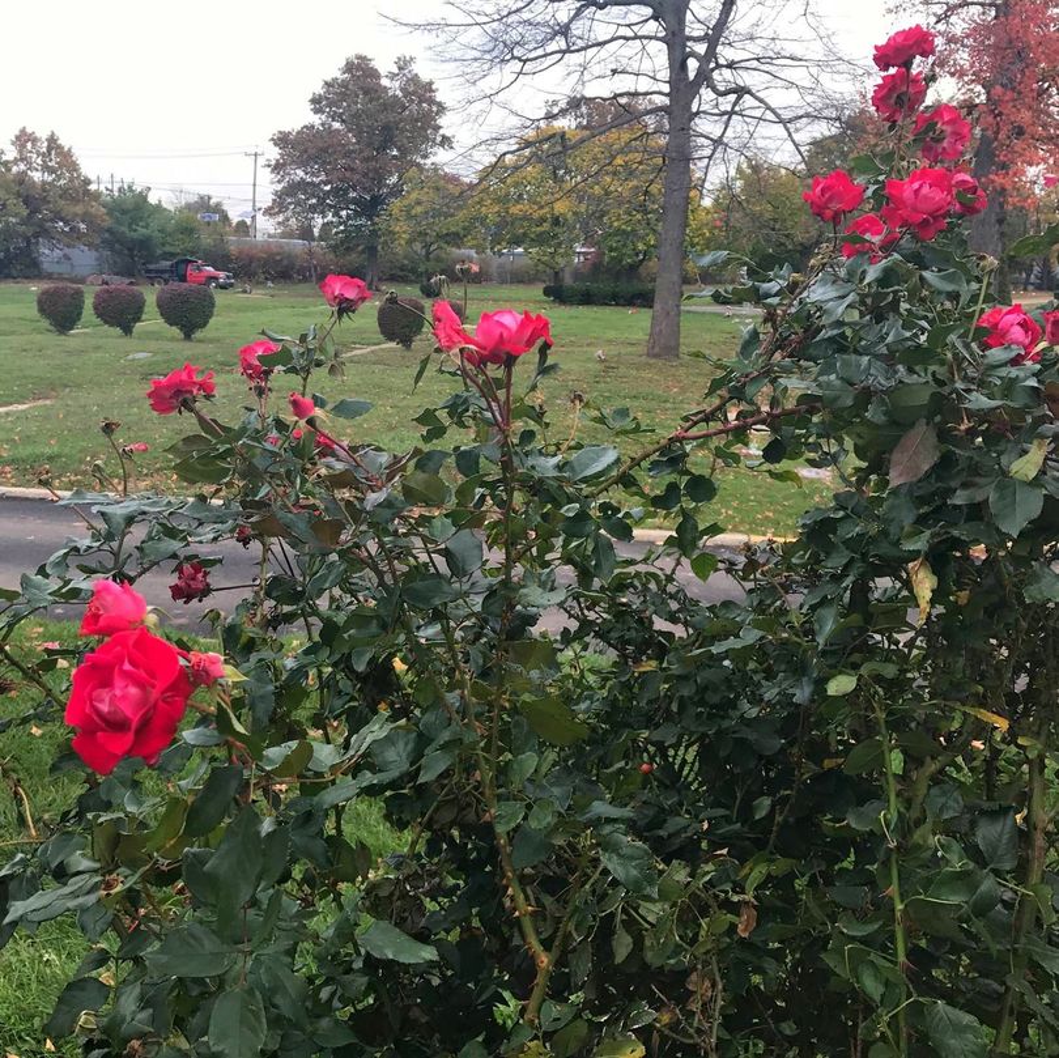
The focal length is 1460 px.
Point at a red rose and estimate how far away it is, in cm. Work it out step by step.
Pixel: (127, 700)
Edge pixels: (93, 770), (157, 637)
Size in the image = sqrt((157 - 93)^2 + (770 - 637)^2) = 148 px
Real size: about 10.4 cm
Depth = focal length * real size / size in the image = 1460 * 10.4 / 148 = 102.6 cm
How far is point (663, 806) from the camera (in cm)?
114.7
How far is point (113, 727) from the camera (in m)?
1.031
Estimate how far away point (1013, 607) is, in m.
1.108
